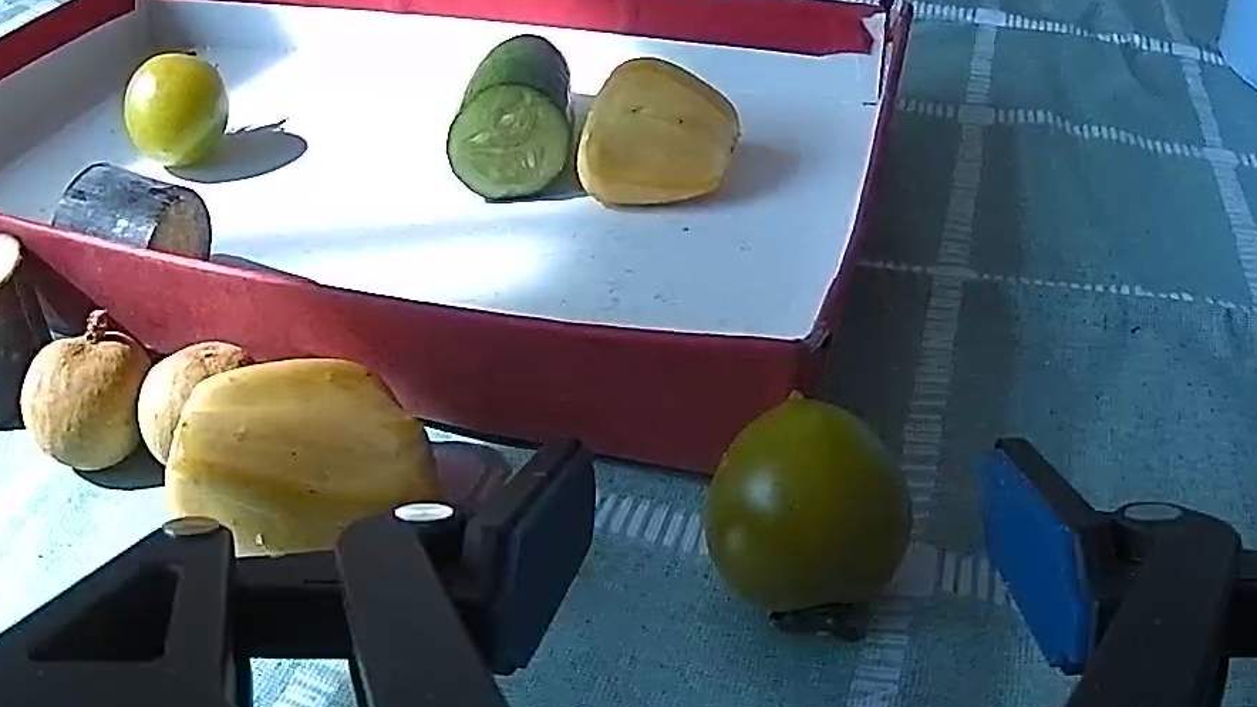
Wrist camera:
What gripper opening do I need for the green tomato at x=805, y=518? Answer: About 0.034 m across.
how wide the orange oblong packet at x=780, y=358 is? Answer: This image doesn't seem to have an orange oblong packet in it.
